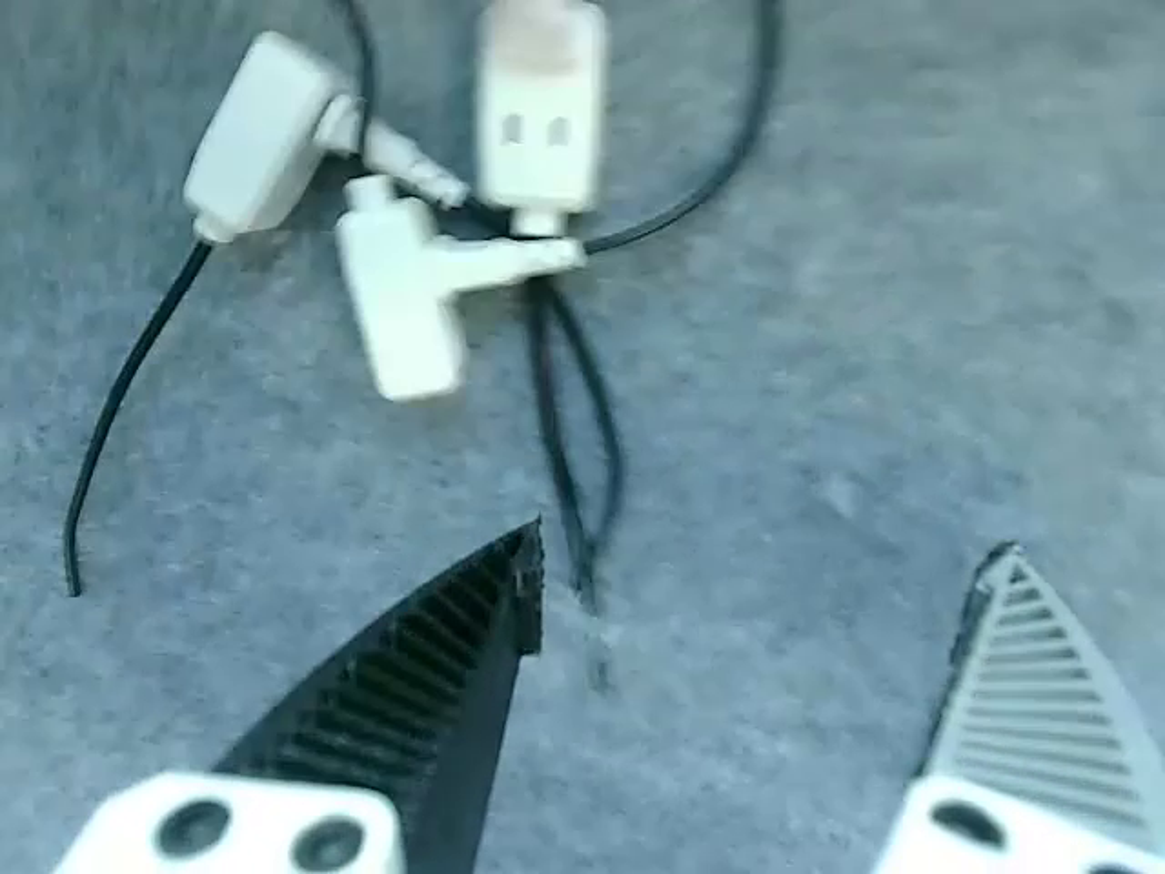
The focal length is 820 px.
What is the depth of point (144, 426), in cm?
26.6
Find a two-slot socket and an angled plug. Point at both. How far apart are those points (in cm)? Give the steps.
Two-slot socket: pixel (541, 101), depth: about 21.1 cm
Angled plug: pixel (405, 310), depth: about 21.3 cm
Gap across the image: about 6.4 cm
Depth gap = 21.3 - 21.1 = 0.2 cm
Total distance = sqrt(gap across the image^2 + depth gap^2) = sqrt(6.4^2 + 0.2^2) = 6.4 cm
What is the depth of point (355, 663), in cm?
9.8
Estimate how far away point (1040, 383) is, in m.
0.233
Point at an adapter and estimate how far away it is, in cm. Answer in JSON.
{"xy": [261, 128], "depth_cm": 21.4}
